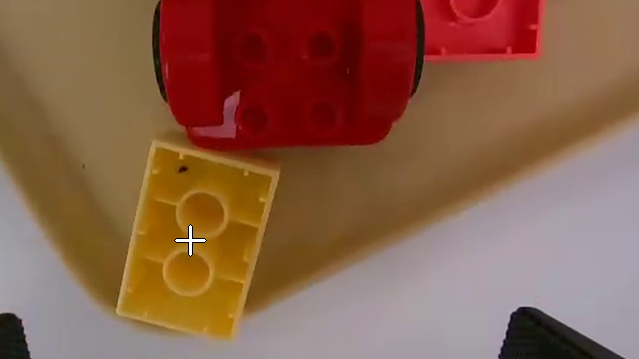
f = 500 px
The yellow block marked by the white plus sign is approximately 1.3 inches in width.
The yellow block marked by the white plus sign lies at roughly 5.1 inches from the camera.
